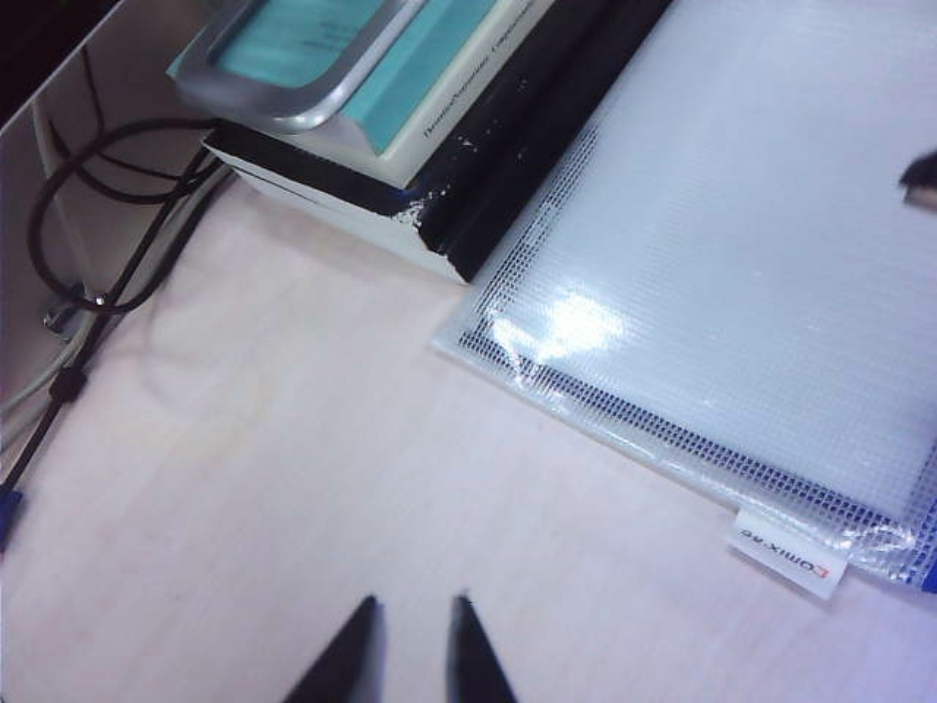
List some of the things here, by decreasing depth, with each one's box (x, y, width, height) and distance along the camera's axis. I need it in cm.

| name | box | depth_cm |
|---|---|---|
| white cable | [0, 97, 94, 322] | 45.2 |
| white cable | [0, 401, 48, 53] | 44.6 |
| black cable | [0, 148, 224, 348] | 43.9 |
| black cable | [50, 122, 123, 83] | 43.1 |
| black book | [206, 0, 463, 280] | 35.4 |
| silver rectangular frame | [176, 0, 250, 135] | 35.2 |
| clear mesh zipper pouch | [436, 0, 501, 590] | 31.0 |

